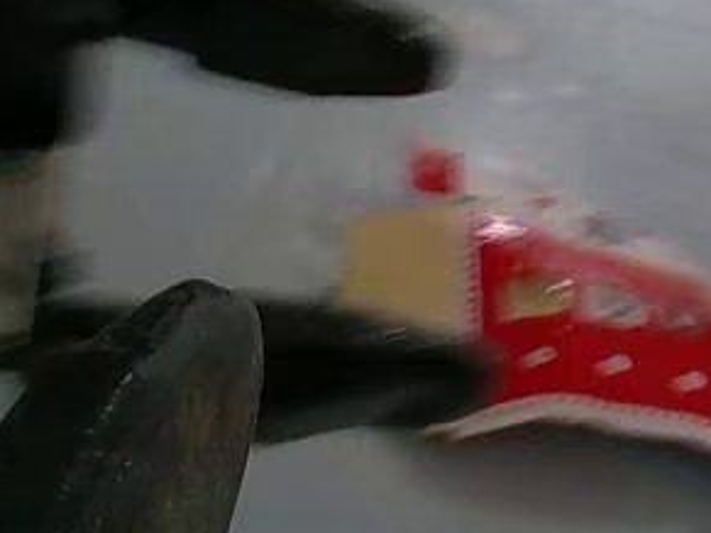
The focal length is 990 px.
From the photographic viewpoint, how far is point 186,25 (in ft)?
0.70

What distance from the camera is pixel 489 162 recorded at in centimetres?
35.6

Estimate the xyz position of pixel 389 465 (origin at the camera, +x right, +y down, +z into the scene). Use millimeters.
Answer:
(8, 47, 238)

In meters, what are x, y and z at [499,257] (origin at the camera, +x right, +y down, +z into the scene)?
(0.040, -0.002, 0.273)

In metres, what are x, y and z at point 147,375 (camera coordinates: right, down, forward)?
(-0.016, 0.008, 0.078)

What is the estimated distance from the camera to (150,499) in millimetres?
73

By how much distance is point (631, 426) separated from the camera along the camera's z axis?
23.5cm

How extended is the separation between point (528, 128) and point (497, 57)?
6.0 cm

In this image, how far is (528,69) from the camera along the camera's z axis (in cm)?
42.6

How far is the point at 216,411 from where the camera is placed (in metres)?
0.09

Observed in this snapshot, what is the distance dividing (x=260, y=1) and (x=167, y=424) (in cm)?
14.7

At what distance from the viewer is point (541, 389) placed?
0.770ft

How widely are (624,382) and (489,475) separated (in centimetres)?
4.0

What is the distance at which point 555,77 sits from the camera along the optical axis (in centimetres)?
42.6

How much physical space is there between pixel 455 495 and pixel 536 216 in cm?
10.6

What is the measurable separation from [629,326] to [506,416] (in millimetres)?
48

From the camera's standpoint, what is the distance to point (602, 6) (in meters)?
0.50

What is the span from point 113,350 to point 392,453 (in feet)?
0.54
